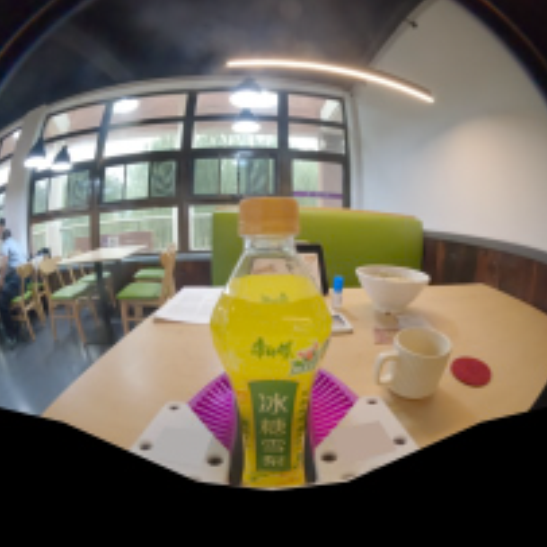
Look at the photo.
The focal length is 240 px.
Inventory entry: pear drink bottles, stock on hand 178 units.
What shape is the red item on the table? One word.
Round

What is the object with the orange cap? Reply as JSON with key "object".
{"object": "bottle"}

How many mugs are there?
There is one mug.

Kindly provide the distance between the white bowl near (389, 292) and the white cup near (416, 362). Use meters. Leave out the unit.
0.30

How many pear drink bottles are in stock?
There are 178 units in stock.

